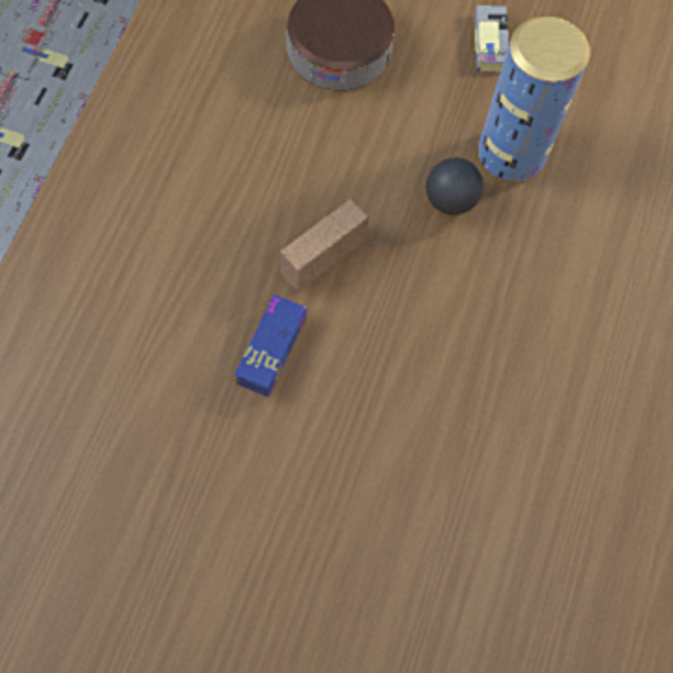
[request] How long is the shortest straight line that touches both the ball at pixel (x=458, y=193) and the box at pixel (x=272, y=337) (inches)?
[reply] 5.0
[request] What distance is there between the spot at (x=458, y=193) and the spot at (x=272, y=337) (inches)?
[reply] 6.8
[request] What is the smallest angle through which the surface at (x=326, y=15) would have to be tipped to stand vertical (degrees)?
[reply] 90
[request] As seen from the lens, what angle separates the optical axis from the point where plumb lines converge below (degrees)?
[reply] 23
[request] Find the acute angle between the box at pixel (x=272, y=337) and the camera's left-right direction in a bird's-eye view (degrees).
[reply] 67
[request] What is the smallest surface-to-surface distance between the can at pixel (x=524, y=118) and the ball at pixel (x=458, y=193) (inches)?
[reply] 0.7
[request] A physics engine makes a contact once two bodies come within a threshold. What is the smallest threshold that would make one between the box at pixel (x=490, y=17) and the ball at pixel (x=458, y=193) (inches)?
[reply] 4.0
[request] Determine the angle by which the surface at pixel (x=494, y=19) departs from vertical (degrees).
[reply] 90
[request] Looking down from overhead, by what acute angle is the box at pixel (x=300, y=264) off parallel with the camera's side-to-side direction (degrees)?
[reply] 41
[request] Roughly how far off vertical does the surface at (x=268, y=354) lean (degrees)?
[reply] 90
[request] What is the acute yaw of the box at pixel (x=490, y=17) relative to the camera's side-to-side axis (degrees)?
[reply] 89
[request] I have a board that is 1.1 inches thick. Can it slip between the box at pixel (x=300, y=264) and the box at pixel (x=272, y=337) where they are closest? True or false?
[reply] false
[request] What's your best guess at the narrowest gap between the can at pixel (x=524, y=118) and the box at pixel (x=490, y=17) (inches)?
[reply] 2.0
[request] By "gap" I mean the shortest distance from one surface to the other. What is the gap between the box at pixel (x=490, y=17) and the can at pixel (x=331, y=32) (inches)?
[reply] 2.7
